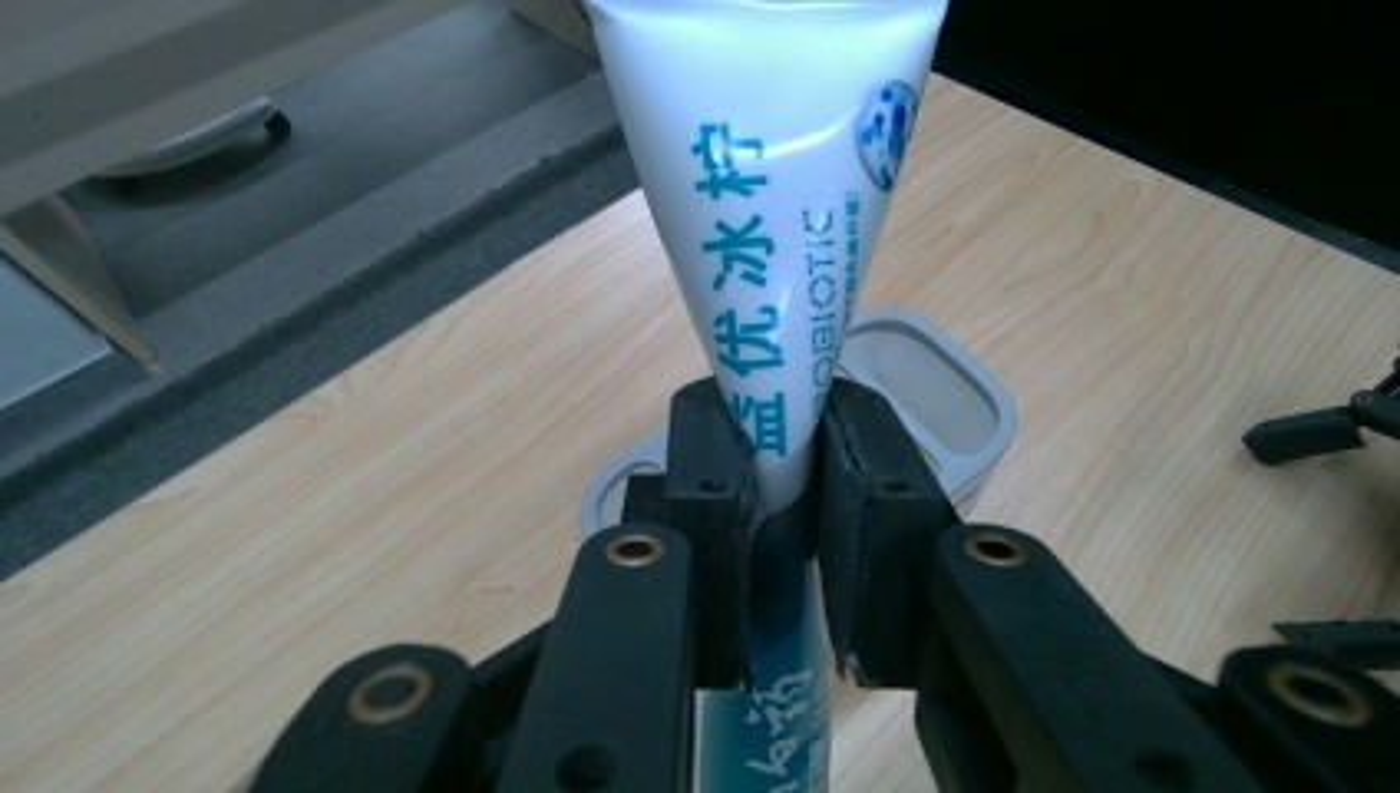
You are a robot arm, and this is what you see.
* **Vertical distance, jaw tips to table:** 227 mm
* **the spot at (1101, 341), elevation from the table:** 0 mm
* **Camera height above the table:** 324 mm
